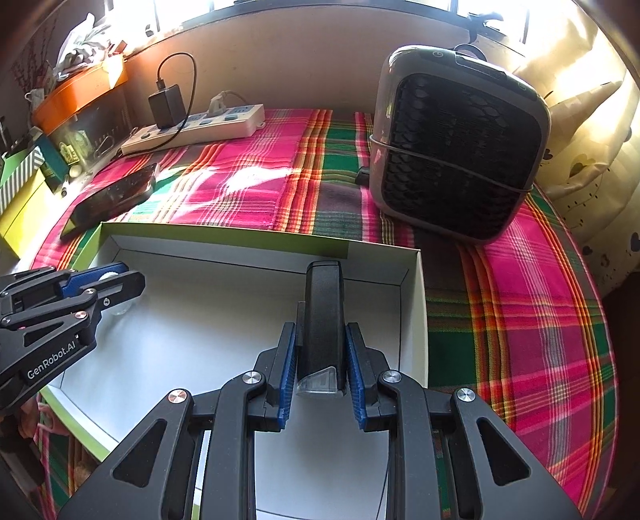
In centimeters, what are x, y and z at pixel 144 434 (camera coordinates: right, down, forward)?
(-4.9, 4.7, 4.4)

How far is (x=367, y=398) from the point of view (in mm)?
69

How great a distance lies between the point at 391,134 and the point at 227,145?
0.226m

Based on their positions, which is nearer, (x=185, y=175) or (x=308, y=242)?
(x=308, y=242)

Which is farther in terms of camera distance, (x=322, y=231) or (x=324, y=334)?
(x=322, y=231)

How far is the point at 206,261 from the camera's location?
0.524 ft

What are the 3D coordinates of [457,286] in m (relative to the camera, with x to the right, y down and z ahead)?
(0.096, 0.012, 0.150)

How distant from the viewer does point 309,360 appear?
9.7 cm

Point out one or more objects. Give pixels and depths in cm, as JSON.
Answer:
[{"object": "grey fan", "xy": [456, 144], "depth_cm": 11.3}]

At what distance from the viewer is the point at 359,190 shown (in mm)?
207

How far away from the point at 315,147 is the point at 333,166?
1.89 inches

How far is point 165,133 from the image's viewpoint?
10.87 inches

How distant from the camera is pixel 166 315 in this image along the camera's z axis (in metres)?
0.137

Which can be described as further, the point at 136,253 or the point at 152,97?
the point at 152,97

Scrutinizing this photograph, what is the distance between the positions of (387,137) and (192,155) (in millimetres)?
252

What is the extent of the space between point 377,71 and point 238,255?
0.375m

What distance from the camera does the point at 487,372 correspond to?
11.4cm

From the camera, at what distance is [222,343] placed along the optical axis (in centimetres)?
12.8
